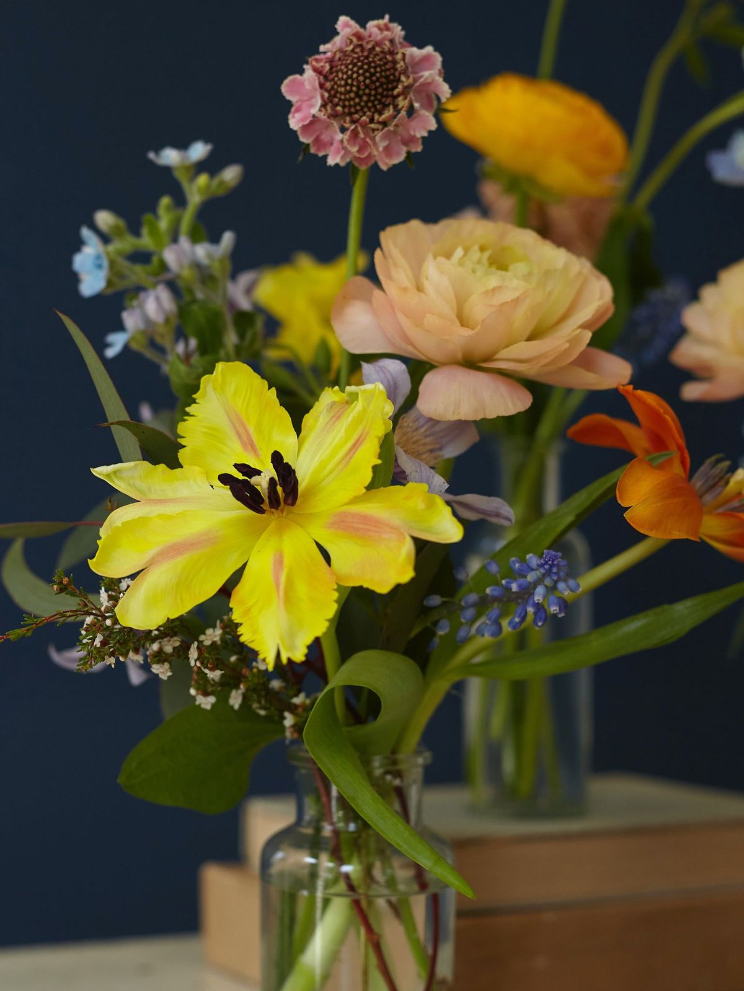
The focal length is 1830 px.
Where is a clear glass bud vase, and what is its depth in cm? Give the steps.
Pixel: (532, 711)
Endpoints: (529, 443), (529, 815)
Span in the image = 815 - 443 = 372 px
Physical span: about 16.1 cm
Depth = focal length * physical span / span in the image = 1830 * 16.1 / 372 = 79.2 cm
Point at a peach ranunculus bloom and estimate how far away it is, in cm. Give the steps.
Pixel: (480, 316)
Endpoints: (343, 290), (629, 366)
Span in the image = sqrt((629 - 343)^2 + (366 - 290)^2) = 296 px
Physical span: about 8.8 cm
Depth = focal length * physical span / span in the image = 1830 * 8.8 / 296 = 54.4 cm
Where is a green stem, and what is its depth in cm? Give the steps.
Pixel: (354, 252)
Endpoints: (342, 389), (360, 168)
Span in the image = sqrt((360 - 342)^2 + (389 - 168)^2) = 222 px
Physical span: about 6.9 cm
Depth = focal length * physical span / span in the image = 1830 * 6.9 / 222 = 56.9 cm
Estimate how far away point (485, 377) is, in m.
0.535
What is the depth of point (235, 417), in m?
0.517
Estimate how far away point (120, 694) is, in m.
0.993
